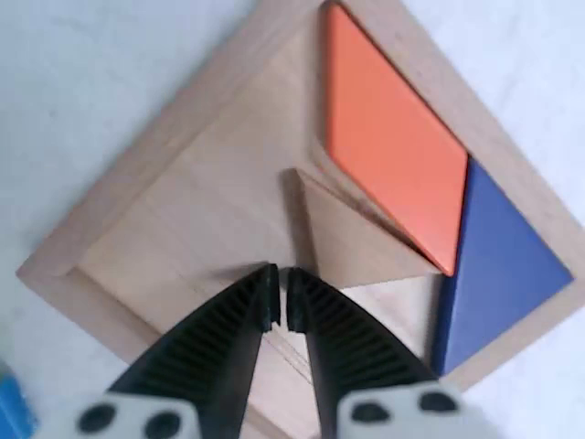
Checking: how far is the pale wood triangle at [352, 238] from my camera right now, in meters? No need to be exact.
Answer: 0.12
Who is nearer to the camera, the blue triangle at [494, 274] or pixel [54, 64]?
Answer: pixel [54, 64]
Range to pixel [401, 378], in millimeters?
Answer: 85
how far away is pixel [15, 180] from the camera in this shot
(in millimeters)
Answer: 117
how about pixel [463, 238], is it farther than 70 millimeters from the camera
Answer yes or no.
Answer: Yes
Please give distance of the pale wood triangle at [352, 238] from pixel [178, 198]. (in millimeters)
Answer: 53
